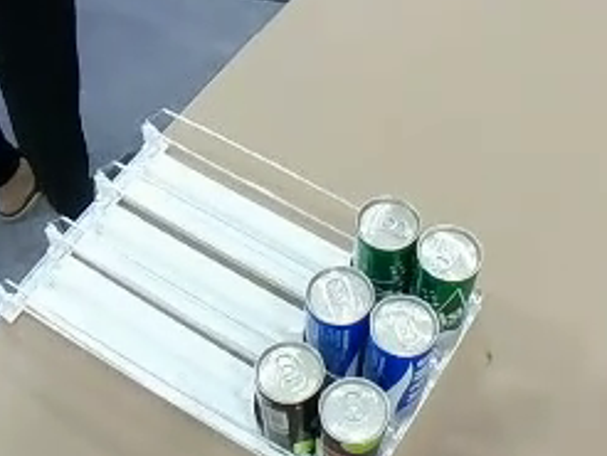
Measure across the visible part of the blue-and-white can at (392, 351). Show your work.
Physical size ≈ 4.6 cm
Opposite edges: (369, 346), (428, 361)
Apparent size = √((428 − 369)² + (361 − 346)²) = 61 px
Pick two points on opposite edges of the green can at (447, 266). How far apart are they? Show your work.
Physical size ≈ 7.7 cm
Opposite edges: (441, 321), (452, 228)
Apparent size = √((452 − 441)² + (321 − 228)²) = 94 px
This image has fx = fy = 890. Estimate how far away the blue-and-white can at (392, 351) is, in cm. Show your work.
Distance from the camera = focal length × physical size ÷ apparent size = 890 × 4.6 ÷ 61 = 67.1 cm
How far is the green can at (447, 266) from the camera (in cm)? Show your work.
Distance from the camera = focal length × physical size ÷ apparent size = 890 × 7.7 ÷ 94 = 72.9 cm
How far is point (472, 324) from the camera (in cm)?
81.6
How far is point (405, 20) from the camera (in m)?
1.008
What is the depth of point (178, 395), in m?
0.753
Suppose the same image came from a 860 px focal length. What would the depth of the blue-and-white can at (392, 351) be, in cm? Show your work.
Distance from the camera = focal length × physical size ÷ apparent size = 860 × 4.6 ÷ 61 = 64.9 cm
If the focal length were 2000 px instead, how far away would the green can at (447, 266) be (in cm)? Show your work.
Distance from the camera = focal length × physical size ÷ apparent size = 2000 × 7.7 ÷ 94 = 163.8 cm
